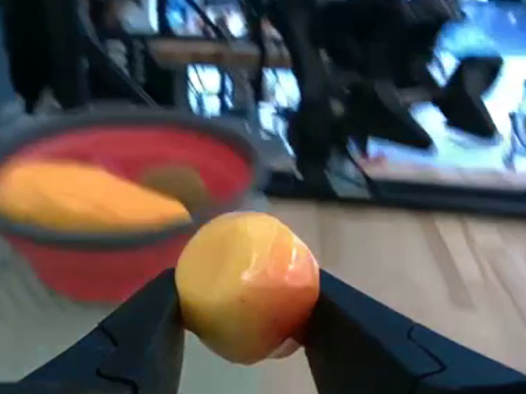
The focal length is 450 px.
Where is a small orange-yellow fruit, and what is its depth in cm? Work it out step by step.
Location: (246, 275)
Edges: (194, 235), (296, 336)
Apparent size = sqrt((296 - 194)**2 + (336 - 235)**2) = 144 px
Real size ~ 3.0 cm
Distance from the camera = focal length * real size / apparent size = 450 * 3.0 / 144 = 9.4 cm
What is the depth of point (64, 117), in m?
0.38
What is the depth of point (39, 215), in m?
0.24
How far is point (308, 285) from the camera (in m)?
0.09
